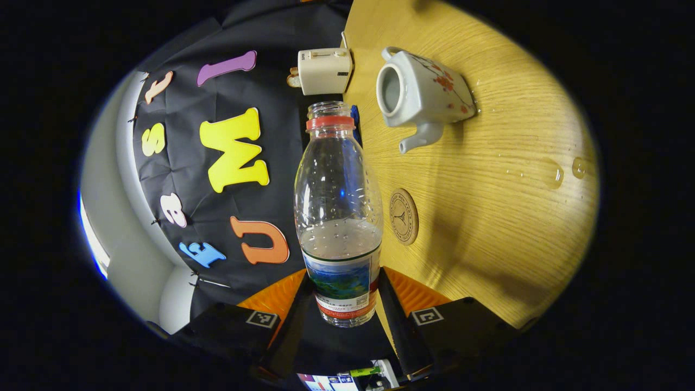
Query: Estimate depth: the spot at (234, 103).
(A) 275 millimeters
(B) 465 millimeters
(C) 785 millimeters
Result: B
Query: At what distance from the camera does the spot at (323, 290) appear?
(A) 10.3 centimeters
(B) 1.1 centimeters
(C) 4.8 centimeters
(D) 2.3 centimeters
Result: A
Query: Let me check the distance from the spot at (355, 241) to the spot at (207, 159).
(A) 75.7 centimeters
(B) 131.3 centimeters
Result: A
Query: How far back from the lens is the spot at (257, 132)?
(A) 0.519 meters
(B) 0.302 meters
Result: A
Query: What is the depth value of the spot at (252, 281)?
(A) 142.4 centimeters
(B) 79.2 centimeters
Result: B
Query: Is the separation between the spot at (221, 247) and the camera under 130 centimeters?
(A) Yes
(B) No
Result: A
